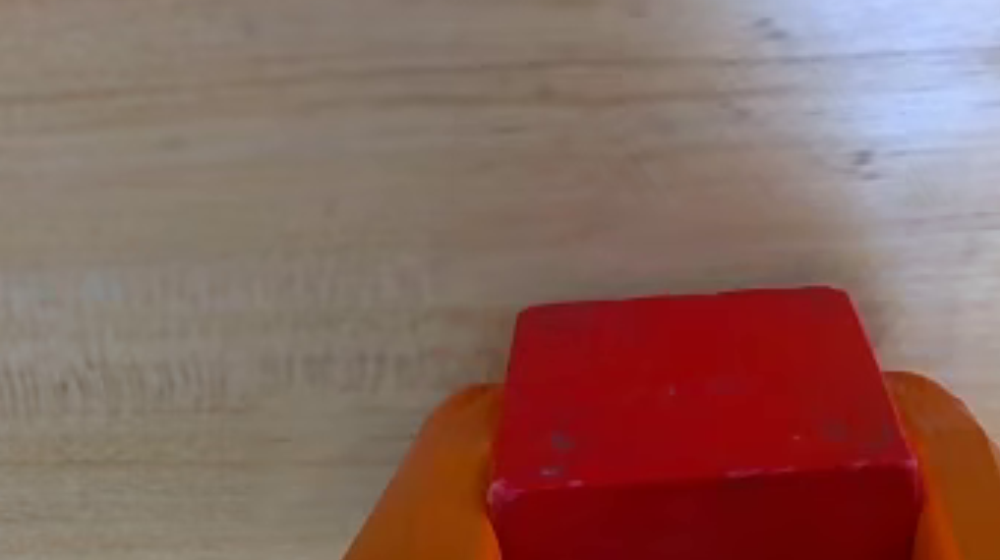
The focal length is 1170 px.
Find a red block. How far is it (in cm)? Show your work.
Location: (703, 467)
Edge pixels: (494, 524), (918, 494)
Span in the image = √((918 − 494)² + (524 − 494)²) = 425 px
Real span ≈ 4.1 cm
Depth = focal length × real span ÷ span in the image = 1170 × 4.1 ÷ 425 = 11.3 cm
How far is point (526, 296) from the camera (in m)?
0.145
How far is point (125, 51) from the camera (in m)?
0.130
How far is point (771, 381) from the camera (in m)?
0.122
